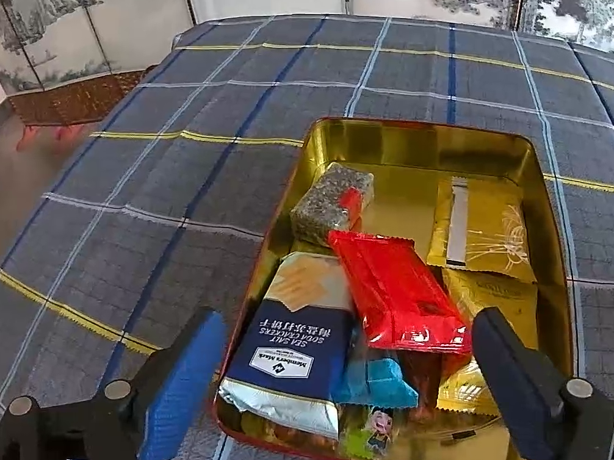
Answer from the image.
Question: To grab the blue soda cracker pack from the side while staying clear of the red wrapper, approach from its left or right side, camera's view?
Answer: left

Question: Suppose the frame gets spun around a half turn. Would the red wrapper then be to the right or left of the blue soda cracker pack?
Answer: left

